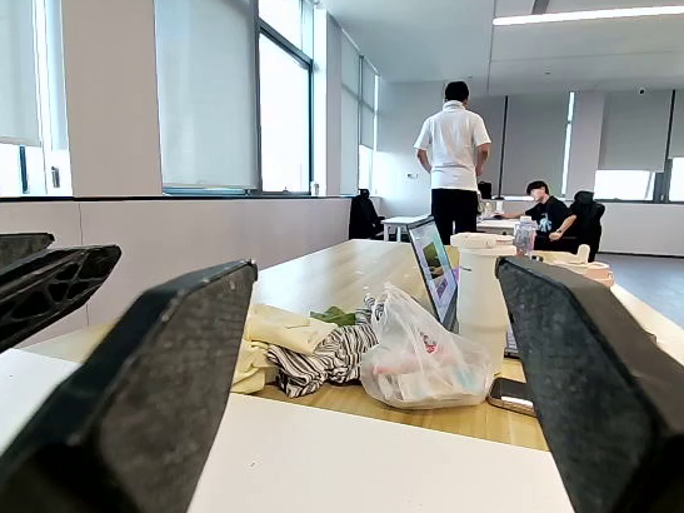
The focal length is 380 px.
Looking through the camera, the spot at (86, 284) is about 8 inches away.
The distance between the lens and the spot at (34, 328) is 7 inches.
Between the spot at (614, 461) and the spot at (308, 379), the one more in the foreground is the spot at (614, 461).
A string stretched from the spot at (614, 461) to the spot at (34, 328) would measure 8 inches.
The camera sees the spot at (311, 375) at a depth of 21 inches.
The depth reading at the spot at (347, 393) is 21 inches.
